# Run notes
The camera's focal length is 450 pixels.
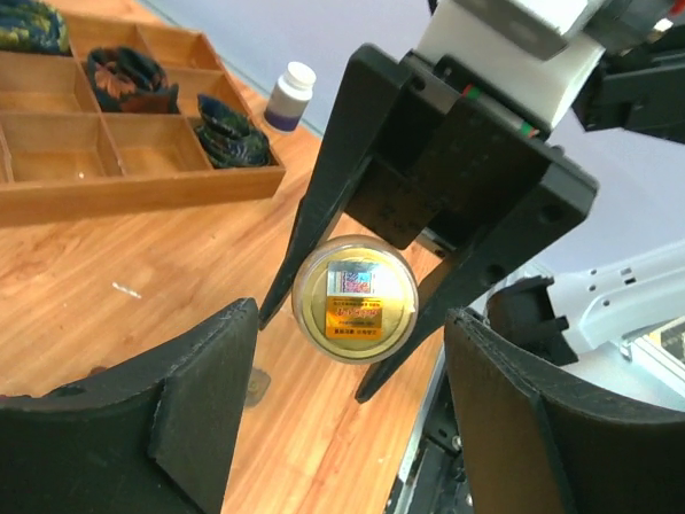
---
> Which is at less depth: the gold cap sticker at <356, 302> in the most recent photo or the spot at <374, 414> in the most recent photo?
gold cap sticker at <356, 302> in the most recent photo
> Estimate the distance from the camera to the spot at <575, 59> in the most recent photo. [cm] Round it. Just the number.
14
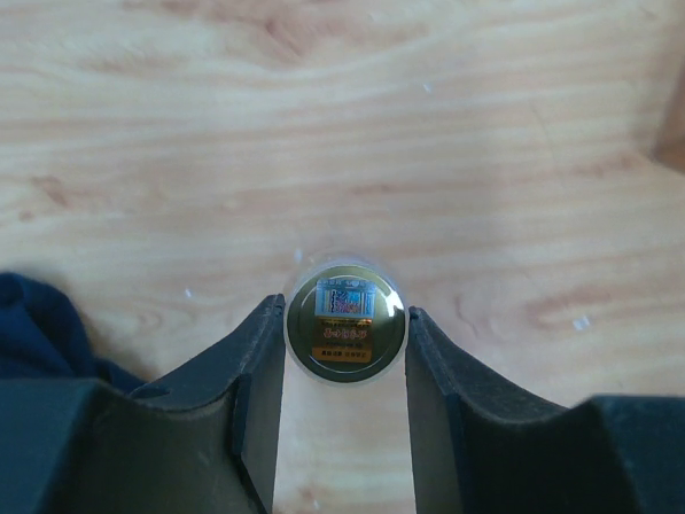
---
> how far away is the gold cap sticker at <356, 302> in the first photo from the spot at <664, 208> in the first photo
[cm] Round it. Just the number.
66
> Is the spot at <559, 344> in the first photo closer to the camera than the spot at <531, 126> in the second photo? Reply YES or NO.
NO
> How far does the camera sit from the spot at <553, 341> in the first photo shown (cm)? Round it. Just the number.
39
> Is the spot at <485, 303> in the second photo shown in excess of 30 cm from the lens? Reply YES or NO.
NO
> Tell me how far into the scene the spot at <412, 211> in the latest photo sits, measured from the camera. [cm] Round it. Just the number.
26
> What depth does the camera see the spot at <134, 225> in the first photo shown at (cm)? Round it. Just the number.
44
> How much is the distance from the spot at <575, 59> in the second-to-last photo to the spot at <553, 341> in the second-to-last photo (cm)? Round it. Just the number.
31
